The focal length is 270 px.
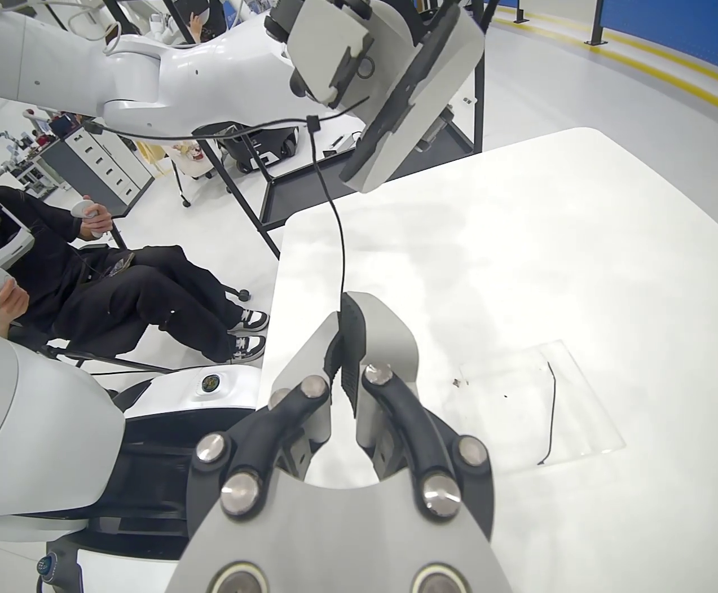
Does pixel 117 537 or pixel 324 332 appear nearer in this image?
pixel 324 332

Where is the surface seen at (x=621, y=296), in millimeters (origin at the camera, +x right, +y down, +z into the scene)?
(280, 1, 281)

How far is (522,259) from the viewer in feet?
1.128

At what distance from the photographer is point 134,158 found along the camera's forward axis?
9.101 ft

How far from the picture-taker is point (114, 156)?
2583 millimetres

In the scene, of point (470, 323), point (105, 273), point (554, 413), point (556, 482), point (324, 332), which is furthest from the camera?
point (105, 273)

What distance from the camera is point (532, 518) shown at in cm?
20.6

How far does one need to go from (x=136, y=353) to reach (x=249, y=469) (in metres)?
1.763

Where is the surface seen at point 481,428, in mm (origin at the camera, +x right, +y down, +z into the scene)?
(112, 123, 253)

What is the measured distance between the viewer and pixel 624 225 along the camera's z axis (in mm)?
325

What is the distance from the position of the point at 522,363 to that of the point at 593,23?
104.68 inches

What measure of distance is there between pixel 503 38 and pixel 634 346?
11.163 ft

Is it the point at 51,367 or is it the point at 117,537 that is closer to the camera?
the point at 51,367

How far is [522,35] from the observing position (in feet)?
7.382

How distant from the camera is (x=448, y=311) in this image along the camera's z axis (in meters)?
0.333

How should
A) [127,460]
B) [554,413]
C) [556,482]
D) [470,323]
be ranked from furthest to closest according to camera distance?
[127,460] > [470,323] > [554,413] > [556,482]

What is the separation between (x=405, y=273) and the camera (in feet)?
1.260

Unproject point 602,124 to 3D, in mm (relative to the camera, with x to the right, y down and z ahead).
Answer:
(1248, -873, 1295)

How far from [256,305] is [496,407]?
121.0 centimetres

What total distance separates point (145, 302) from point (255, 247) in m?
0.814

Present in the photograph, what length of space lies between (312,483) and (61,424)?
1.072 ft

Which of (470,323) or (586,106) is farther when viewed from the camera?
(586,106)

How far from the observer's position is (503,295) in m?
0.324
